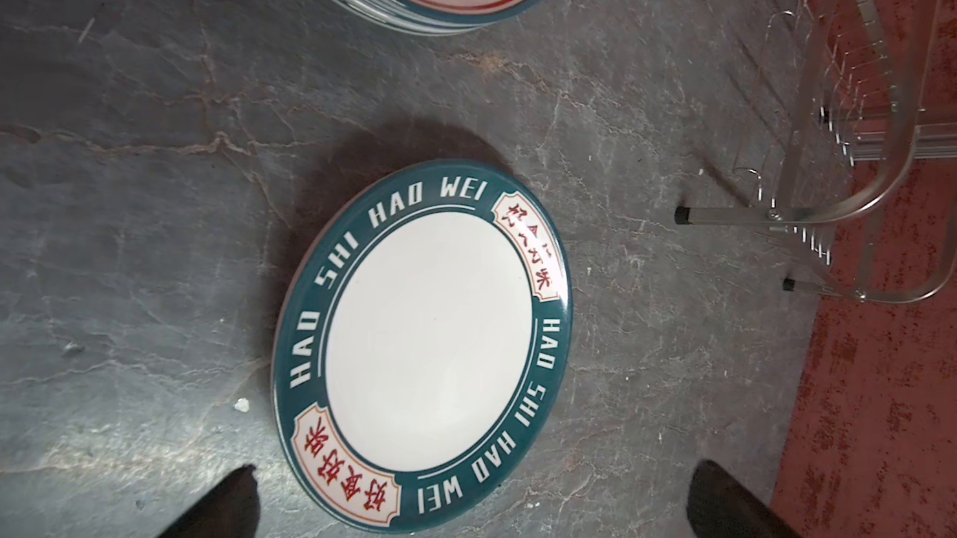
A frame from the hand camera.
[INFO] the plate @ x=421, y=348 left/right of gripper: left
[INFO] the plate @ x=421, y=348 axial distance ahead of gripper (cm): 13
